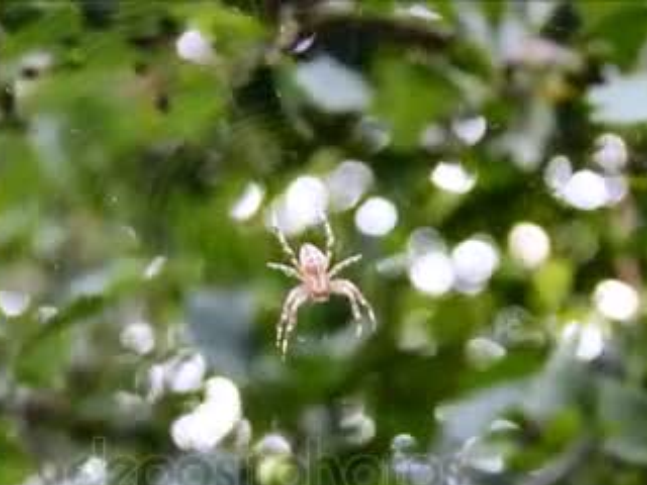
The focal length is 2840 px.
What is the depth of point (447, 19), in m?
0.767
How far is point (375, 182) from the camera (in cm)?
74.9
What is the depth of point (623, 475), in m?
0.872
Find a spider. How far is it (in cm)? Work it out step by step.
Location: (316, 283)
Endpoints: (286, 356), (324, 219)
Apparent size = sqrt((324 - 286)^2 + (356 - 219)^2) = 142 px
Real size: about 3.2 cm
Depth = focal length * real size / apparent size = 2840 * 3.2 / 142 = 64.0 cm
